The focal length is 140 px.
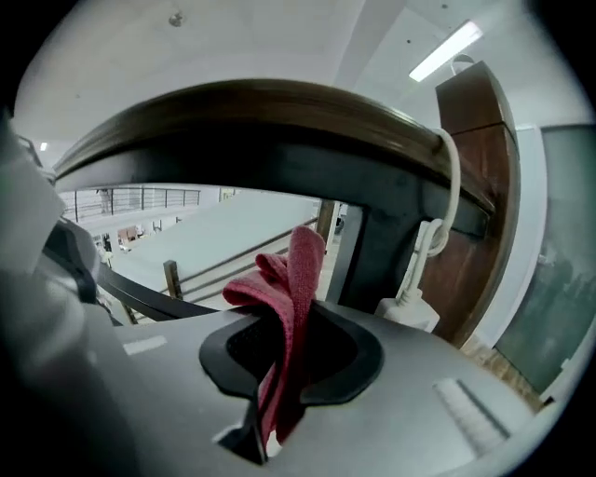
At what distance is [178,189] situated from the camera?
16.457 ft

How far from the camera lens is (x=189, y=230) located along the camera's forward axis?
4.700 ft

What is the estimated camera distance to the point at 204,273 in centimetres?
150.8

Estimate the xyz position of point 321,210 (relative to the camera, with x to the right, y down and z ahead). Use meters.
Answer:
(0.231, -0.228, 1.302)

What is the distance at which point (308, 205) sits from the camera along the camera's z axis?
1400 mm

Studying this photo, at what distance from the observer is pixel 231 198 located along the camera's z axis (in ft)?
4.527

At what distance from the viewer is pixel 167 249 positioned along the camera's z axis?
1.472 meters

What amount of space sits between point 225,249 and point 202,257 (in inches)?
14.11

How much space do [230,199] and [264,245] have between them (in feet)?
1.987

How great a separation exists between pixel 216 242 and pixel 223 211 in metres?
0.365

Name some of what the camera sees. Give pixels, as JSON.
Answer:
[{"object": "red cloth", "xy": [293, 307]}]

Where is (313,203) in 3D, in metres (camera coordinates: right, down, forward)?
(0.163, -0.312, 1.397)

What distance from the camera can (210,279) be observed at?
5.010 feet

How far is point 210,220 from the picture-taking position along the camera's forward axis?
1.414 metres

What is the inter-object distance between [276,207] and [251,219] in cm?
28.6
